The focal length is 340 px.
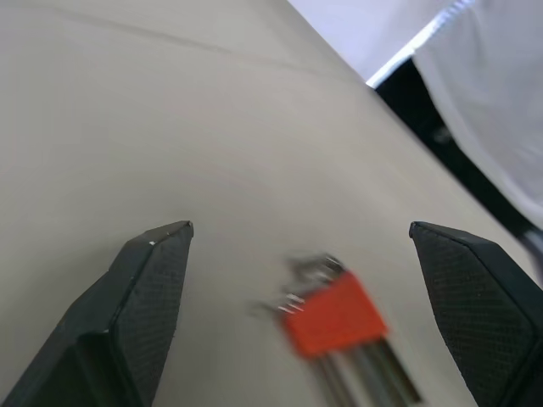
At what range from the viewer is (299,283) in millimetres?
136

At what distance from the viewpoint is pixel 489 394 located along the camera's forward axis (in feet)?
0.215

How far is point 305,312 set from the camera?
0.390 feet

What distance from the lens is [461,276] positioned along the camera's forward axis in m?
0.075

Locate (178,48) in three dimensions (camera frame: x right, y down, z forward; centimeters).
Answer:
(-6.0, -10.0, 21.1)

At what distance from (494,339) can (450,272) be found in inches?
0.73

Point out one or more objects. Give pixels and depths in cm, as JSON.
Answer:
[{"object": "holder", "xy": [334, 313], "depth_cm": 11.9}]

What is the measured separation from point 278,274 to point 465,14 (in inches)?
25.97

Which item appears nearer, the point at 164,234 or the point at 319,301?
the point at 164,234

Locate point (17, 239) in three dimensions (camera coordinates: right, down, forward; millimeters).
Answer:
(-63, 8, 81)

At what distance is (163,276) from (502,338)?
0.070 meters

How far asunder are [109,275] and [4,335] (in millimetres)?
26

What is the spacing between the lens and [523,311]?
5.8 centimetres

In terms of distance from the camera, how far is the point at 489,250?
0.237 feet

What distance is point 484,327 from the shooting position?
67mm

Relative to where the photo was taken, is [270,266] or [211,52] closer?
[270,266]

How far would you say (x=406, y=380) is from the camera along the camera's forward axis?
13.6 cm

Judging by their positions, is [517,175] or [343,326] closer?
[343,326]
